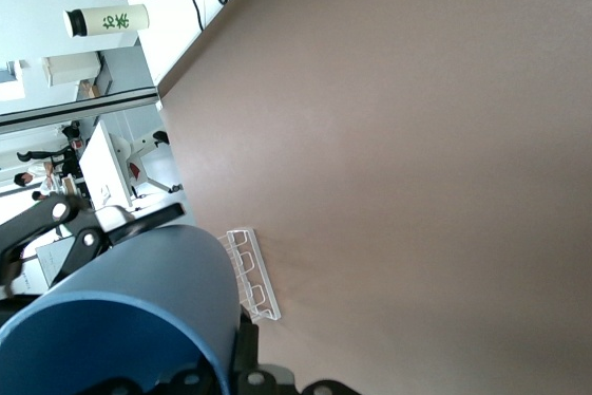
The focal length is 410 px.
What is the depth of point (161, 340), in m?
0.19
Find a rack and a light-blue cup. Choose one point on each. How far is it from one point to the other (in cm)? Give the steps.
Rack: at (256, 296), depth ~ 107.2 cm
Light-blue cup: at (151, 306), depth ~ 11.6 cm
Gap across the image ~ 22.2 cm
Depth gap = 107.2 - 11.6 = 95.6 cm
Total distance = sqrt(gap across the image**2 + depth gap**2) = sqrt(22.2**2 + 95.6**2) = 98.1 cm
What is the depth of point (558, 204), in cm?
38.5
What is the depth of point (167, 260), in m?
0.15
